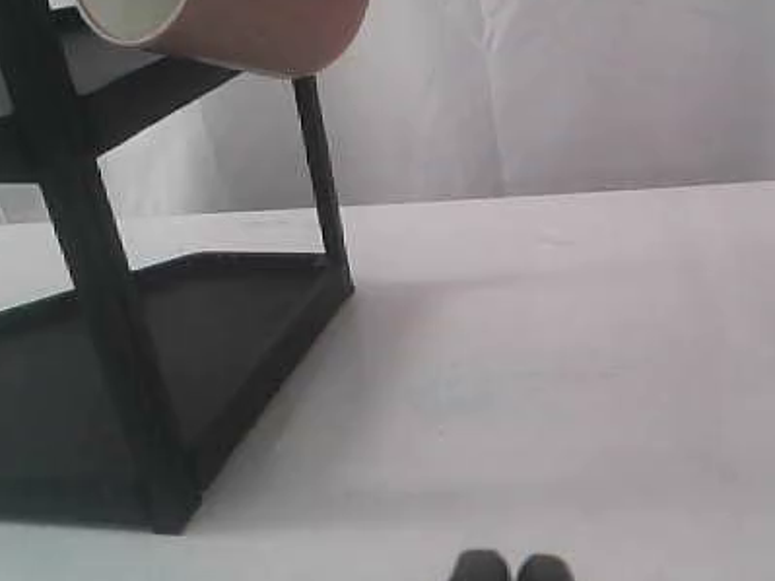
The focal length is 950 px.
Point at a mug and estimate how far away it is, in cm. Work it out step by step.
Location: (247, 6)
Endpoints: (80, 10), (364, 10)
Apparent size = 364 − 80 = 284 px
Physical size ≈ 10.8 cm
Depth = focal length × physical size / apparent size = 950 × 10.8 / 284 = 36.1 cm
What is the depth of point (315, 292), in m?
0.571
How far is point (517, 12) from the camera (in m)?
0.766
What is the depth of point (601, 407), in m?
0.479
